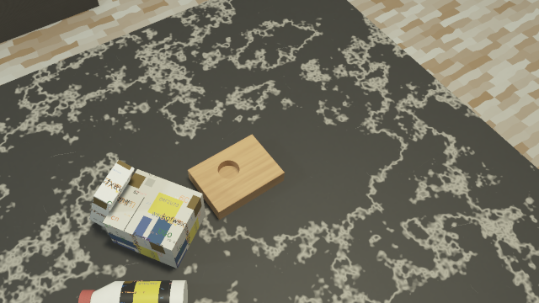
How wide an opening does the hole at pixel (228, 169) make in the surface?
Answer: about 3 cm
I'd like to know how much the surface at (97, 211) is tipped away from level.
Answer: about 90°
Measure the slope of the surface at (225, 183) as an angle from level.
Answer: about 0°
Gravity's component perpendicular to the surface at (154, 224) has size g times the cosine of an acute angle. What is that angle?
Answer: about 0°
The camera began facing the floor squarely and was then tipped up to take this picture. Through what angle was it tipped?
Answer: about 34°
